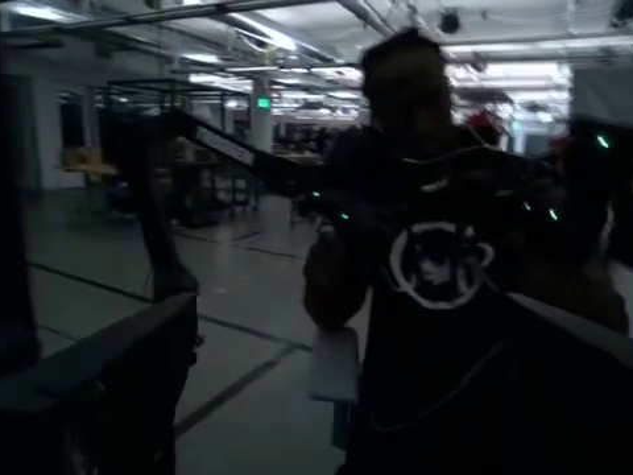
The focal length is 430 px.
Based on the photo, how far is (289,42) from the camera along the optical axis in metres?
5.225

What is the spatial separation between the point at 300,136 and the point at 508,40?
99.44 inches

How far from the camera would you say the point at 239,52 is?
519.4cm

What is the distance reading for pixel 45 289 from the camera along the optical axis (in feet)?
10.656

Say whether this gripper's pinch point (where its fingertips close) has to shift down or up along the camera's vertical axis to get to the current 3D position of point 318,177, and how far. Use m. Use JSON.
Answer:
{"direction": "up", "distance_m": 0.113}

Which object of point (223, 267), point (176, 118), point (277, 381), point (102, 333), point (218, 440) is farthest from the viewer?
point (223, 267)

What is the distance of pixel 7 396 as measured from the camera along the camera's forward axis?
5.7 centimetres

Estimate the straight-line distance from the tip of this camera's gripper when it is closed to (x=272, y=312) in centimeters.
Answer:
298.3

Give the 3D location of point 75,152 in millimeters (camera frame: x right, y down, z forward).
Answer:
(-2818, -996, 4972)

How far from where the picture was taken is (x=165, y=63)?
5171 millimetres

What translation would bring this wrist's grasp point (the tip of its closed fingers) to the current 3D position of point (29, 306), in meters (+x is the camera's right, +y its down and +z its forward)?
(-0.331, 0.057, 0.363)

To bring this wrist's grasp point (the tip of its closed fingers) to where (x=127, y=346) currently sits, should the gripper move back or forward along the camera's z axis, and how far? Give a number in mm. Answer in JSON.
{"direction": "back", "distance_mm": 35}

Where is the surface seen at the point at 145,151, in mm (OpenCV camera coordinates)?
(-267, -135, 667)

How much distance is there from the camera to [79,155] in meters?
4.977

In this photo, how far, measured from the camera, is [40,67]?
5079 millimetres

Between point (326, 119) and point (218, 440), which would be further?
point (326, 119)

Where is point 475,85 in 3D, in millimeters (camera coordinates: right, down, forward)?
(1776, -1702, 4770)

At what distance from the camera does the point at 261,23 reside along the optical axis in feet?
16.738

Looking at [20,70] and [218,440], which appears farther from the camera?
[20,70]

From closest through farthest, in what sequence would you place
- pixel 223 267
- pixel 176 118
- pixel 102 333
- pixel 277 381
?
pixel 102 333, pixel 176 118, pixel 277 381, pixel 223 267

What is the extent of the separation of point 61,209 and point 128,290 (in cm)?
285.3

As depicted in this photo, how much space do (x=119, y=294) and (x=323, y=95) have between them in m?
3.373

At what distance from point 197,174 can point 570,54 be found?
440.8cm

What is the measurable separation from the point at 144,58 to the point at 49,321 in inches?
143.51

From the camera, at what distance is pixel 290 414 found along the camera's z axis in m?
1.941

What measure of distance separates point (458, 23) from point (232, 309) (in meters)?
3.922

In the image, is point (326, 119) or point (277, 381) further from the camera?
point (326, 119)
